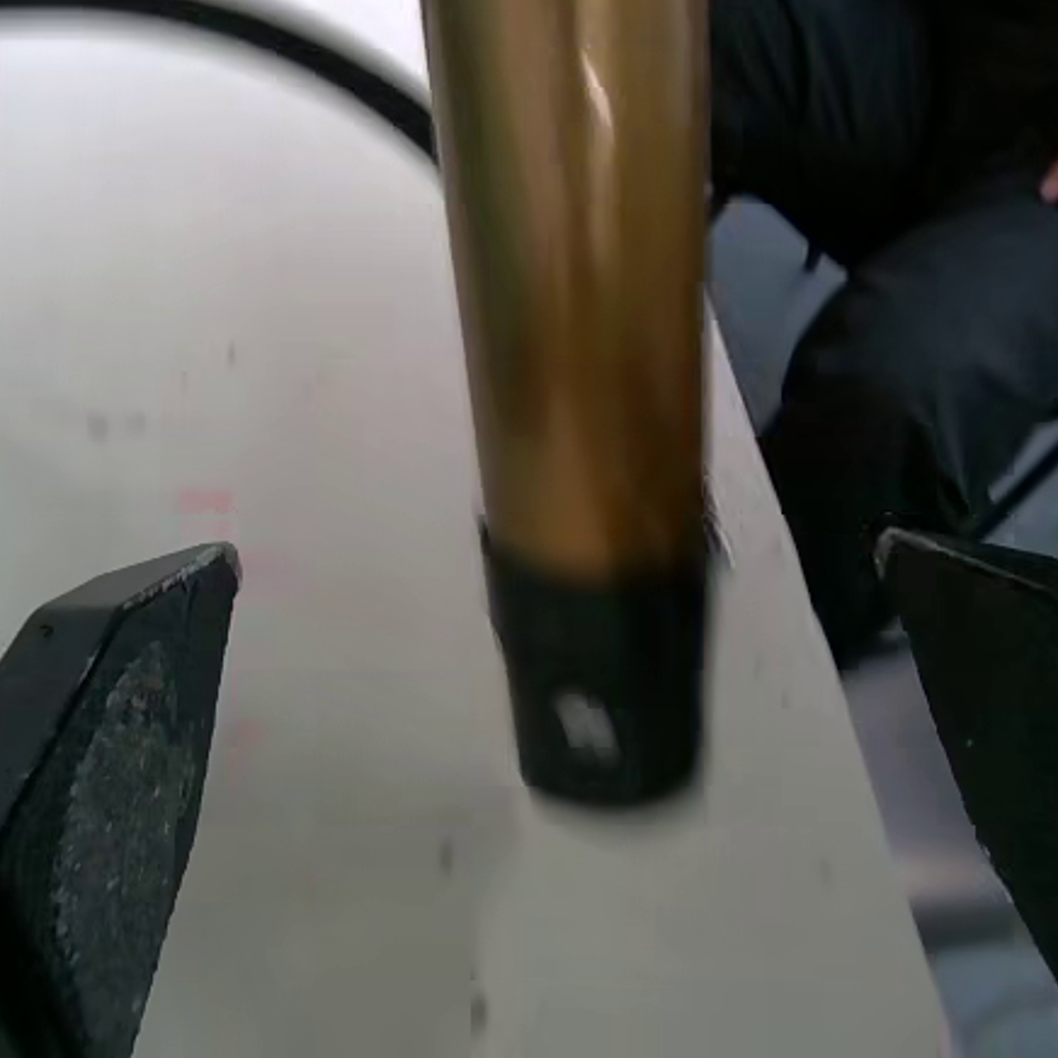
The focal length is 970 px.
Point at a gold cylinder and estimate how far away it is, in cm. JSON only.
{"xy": [564, 1], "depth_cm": 7.6}
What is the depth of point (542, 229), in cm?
8.1
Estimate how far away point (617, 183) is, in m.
0.080
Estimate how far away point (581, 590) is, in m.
0.088
